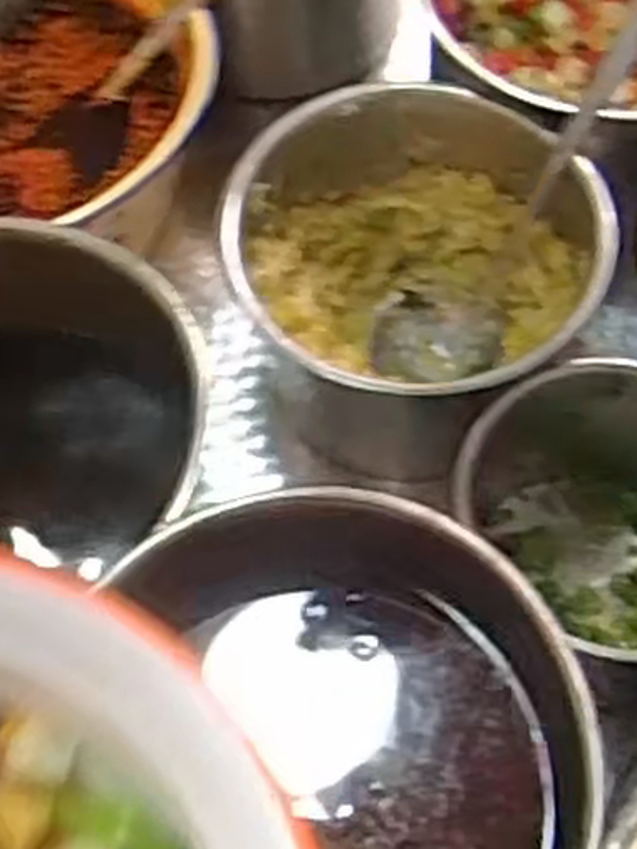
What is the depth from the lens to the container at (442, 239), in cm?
53.1
